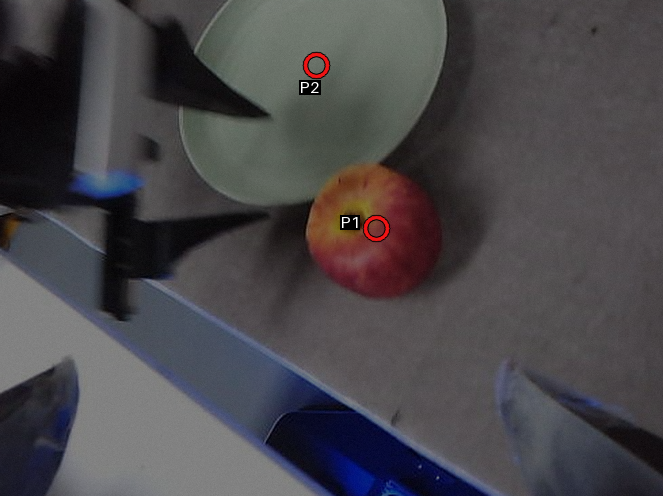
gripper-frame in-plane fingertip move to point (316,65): right: 0.018 metres, then up: 0.043 metres
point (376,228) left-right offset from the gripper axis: right: 0.043 metres
